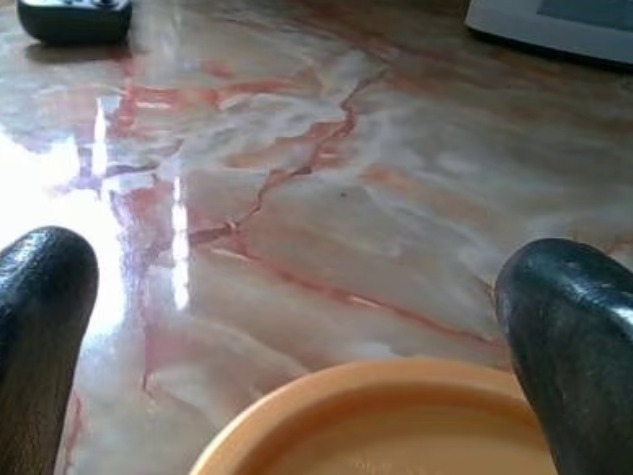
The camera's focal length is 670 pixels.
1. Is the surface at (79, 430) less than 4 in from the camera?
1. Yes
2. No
2
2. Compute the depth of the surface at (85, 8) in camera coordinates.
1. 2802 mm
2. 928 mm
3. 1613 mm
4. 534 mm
4
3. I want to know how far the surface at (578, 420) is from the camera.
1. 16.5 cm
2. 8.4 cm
2
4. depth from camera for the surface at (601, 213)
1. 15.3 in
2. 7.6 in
1
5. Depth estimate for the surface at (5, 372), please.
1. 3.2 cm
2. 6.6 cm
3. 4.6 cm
2
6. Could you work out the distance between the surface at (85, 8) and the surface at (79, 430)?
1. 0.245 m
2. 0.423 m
2
